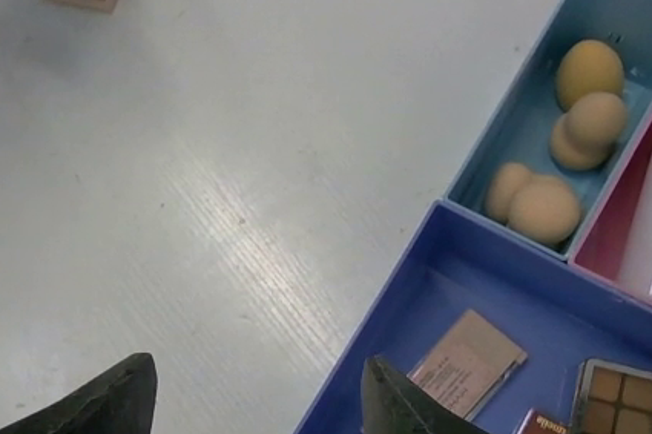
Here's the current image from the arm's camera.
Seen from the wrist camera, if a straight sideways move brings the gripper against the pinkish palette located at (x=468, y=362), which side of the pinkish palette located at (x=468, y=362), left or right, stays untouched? Right.
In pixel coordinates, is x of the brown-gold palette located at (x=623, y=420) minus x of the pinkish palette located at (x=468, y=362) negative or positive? Positive.
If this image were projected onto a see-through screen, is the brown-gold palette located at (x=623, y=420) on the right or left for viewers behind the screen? Left.
